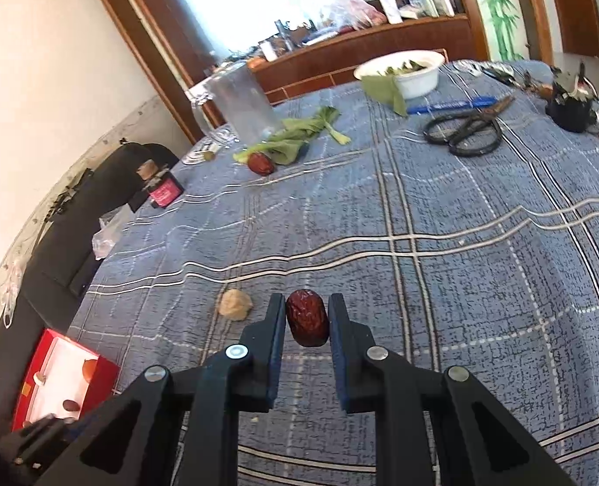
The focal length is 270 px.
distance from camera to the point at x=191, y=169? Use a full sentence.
From the lens, the point at x=191, y=169 is about 51.5cm away.

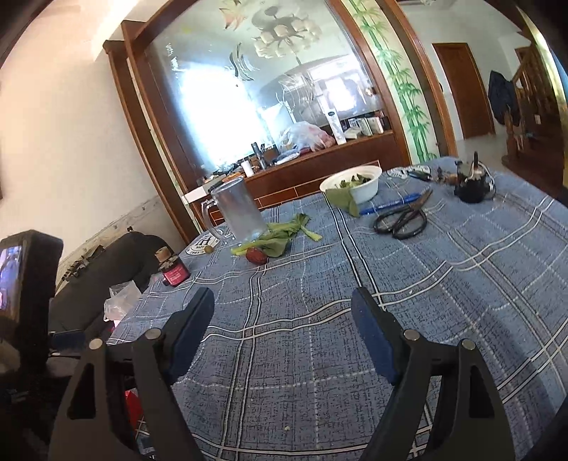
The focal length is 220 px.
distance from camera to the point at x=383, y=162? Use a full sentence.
From the lens, the point at x=383, y=162 is about 81.9cm away.

